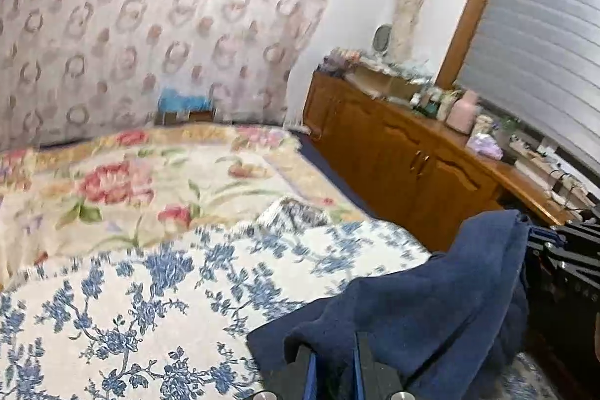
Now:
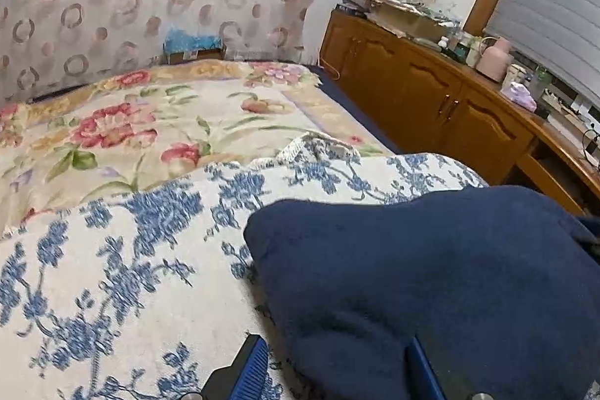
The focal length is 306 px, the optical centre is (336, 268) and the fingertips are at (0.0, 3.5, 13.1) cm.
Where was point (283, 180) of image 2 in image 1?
[247, 249]
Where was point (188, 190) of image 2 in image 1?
[184, 255]
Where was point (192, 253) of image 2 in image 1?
[187, 295]
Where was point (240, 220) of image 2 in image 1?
[217, 276]
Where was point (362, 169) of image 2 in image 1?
[305, 238]
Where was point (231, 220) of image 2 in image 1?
[212, 276]
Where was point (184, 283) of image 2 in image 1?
[182, 313]
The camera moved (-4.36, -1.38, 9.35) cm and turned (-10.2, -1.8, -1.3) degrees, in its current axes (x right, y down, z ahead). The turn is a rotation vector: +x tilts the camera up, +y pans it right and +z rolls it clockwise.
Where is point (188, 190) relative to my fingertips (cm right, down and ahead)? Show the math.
Same point in image 1: (184, 255)
Lens distortion: too large to triangulate
Estimated depth ~ 17.2 cm
Right of the camera ~ -9.3 cm
Down from the camera ~ -4.9 cm
Offset = (right, down, depth) - fingertips = (-9.3, -4.9, 17.2) - (0.0, 3.5, 13.1) = (-9.3, -8.4, 4.1) cm
Is that point where the fingertips would close? no
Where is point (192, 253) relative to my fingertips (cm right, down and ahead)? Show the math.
Same point in image 1: (187, 295)
Lens distortion: too large to triangulate
Estimated depth ~ 14.8 cm
Right of the camera ~ -7.6 cm
Down from the camera ~ -0.8 cm
Offset = (right, down, depth) - fingertips = (-7.6, -0.8, 14.8) - (0.0, 3.5, 13.1) = (-7.6, -4.3, 1.7) cm
Is that point where the fingertips would close? no
